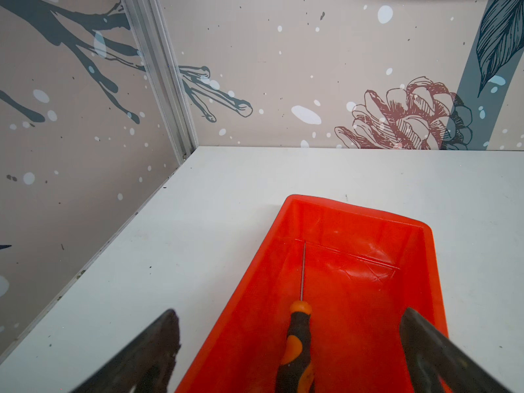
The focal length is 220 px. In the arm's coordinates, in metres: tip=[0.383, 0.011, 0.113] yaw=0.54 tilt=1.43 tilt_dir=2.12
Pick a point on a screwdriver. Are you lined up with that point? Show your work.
Screwdriver: pixel (296, 374)
Going straight down, the gripper lands at: (289, 382)
Error right in the picture ≈ 0.004 m
Error up in the picture ≈ 0.003 m
Picture right, in the arm's axes = (cos(yaw), sin(yaw)) = (cos(0.54), sin(0.54)) = (0.858, 0.514)
Picture up, in the arm's axes = (-sin(yaw), cos(yaw)) = (-0.514, 0.858)
Move = error right × picture right + error up × picture up = 0.004 × (0.858, 0.514) + 0.003 × (-0.514, 0.858) = (0.002, 0.005) m
New position = tip + move = (0.383, 0.011) + (0.002, 0.005) = (0.385, 0.016) m
Distance to move = √(0.002² + 0.005²) = 0.005 m
Lined up (within 0.02 m)? 0.005 < 0.02, so yes
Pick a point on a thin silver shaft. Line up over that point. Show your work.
Thin silver shaft: pixel (304, 242)
Going straight down, the gripper lands at: (289, 382)
Error right in the picture ≈ 0.019 m
Error up in the picture ≈ 0.126 m
Picture right, in the arm's axes = (cos(yaw), sin(yaw)) = (cos(0.54), sin(0.54)) = (0.858, 0.514)
Picture up, in the arm's axes = (-sin(yaw), cos(yaw)) = (-0.514, 0.858)
Move = error right × picture right + error up × picture up = 0.019 × (0.858, 0.514) + 0.126 × (-0.514, 0.858) = (-0.048, 0.118) m
New position = tip + move = (0.383, 0.011) + (-0.048, 0.118) = (0.335, 0.129) m
Distance to move = √((-0.048)² + 0.118²) = 0.127 m
Lined up to begin with (within 0.02 m)? 0.127 ≥ 0.02, so no
